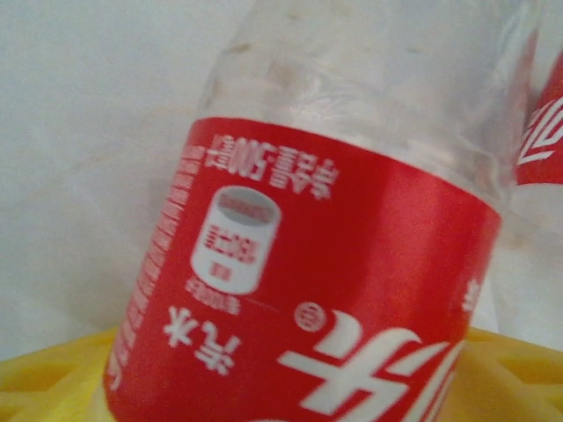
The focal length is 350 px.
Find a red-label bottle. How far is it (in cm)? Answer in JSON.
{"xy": [317, 291], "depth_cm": 5.1}
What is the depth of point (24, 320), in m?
0.09
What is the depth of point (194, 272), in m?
0.06
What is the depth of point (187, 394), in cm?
5.2
